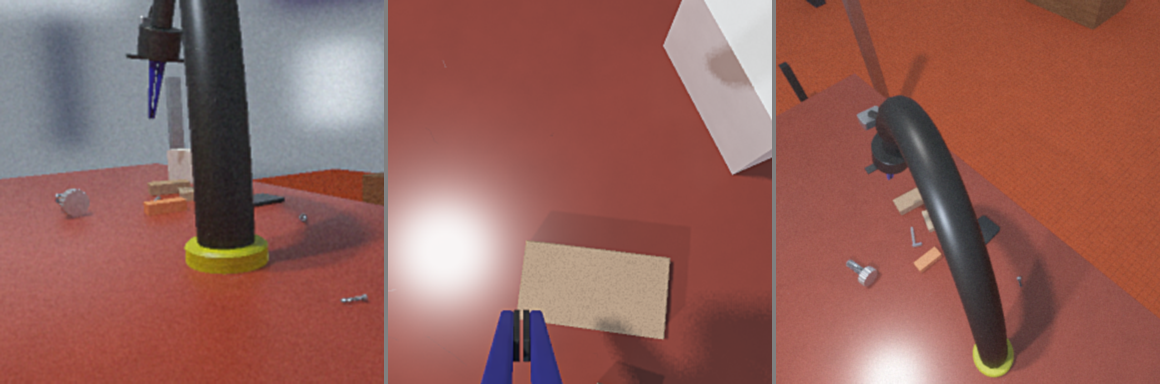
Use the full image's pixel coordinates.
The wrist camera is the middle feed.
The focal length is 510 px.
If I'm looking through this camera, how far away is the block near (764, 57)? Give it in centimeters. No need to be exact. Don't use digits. twenty-eight centimetres
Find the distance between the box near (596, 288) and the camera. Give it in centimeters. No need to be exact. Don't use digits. thirty-one centimetres
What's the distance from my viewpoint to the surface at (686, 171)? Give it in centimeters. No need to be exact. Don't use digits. thirty-five centimetres
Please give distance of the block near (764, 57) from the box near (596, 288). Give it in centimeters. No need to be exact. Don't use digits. sixteen centimetres
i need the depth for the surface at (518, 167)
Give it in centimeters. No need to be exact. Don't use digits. thirty-four centimetres
